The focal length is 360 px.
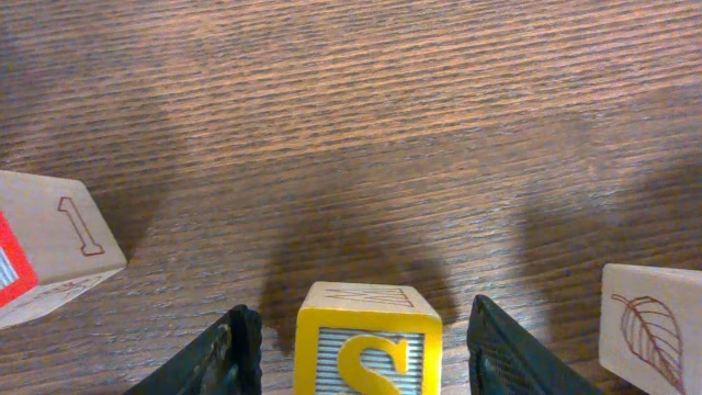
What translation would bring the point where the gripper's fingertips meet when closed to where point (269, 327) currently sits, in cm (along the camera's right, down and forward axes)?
(-2.4, 0.5, 1.3)

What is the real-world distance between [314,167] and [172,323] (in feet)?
0.212

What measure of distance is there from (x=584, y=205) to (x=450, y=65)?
6.0 centimetres

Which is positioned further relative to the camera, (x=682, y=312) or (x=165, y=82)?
(x=165, y=82)

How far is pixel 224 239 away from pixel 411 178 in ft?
0.200

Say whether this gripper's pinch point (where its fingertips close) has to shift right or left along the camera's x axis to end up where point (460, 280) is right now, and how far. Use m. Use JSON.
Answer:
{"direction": "right", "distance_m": 0.034}

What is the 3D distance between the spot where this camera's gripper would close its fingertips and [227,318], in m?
0.032

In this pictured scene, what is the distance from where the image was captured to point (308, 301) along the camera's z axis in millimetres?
81

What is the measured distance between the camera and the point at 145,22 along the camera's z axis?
0.114m

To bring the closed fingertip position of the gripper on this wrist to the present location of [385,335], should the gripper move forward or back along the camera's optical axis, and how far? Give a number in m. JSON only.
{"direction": "back", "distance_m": 0.021}

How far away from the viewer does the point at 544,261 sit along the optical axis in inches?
4.28

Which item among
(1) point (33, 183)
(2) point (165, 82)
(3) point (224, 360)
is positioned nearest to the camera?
(3) point (224, 360)

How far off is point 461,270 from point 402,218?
24mm

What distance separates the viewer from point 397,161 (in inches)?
4.36

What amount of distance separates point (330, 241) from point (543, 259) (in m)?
0.066

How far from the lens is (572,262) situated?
0.109 m

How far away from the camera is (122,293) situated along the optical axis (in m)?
0.109

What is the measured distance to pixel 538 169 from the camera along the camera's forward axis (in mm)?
110

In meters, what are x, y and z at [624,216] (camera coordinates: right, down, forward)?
(0.085, 0.006, 0.109)

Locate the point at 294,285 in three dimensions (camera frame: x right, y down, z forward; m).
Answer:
(-0.018, 0.027, 0.109)

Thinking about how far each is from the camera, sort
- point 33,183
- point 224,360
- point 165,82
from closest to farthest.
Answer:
point 224,360, point 33,183, point 165,82

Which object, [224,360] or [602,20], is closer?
[224,360]

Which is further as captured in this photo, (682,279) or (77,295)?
(77,295)

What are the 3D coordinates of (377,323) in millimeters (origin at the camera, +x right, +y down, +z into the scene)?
(5, 26, 74)

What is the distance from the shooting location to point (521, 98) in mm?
112

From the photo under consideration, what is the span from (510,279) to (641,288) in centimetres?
3.2

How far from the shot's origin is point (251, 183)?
110 millimetres
